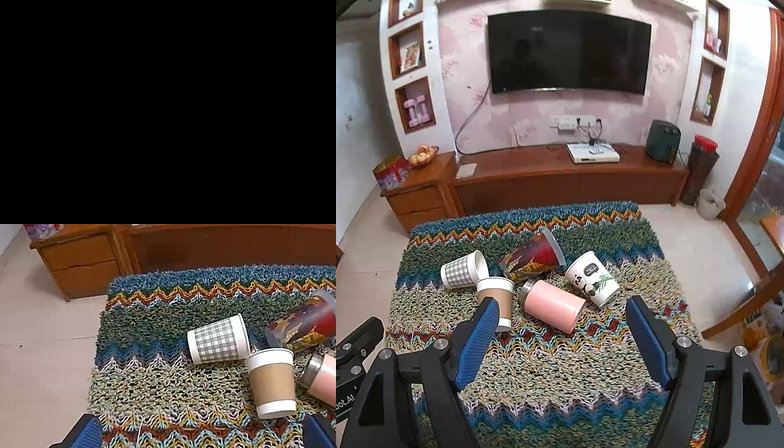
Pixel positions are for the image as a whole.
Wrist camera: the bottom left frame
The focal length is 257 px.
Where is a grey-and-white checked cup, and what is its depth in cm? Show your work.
Position in the image: (219, 340)
Endpoints: (189, 351), (247, 336)
Span in pixels = √((247 − 189)² + (351 − 336)²) = 60 px
Actual span ≈ 8.7 cm
Depth = focal length × actual span / span in pixels = 257 × 8.7 / 60 = 37.3 cm
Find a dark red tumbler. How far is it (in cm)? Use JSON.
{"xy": [307, 325], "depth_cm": 35.9}
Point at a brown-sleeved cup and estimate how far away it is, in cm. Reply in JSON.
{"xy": [272, 383], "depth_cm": 31.8}
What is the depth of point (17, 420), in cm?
102.6
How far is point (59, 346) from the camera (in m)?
1.251
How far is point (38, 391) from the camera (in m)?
1.110
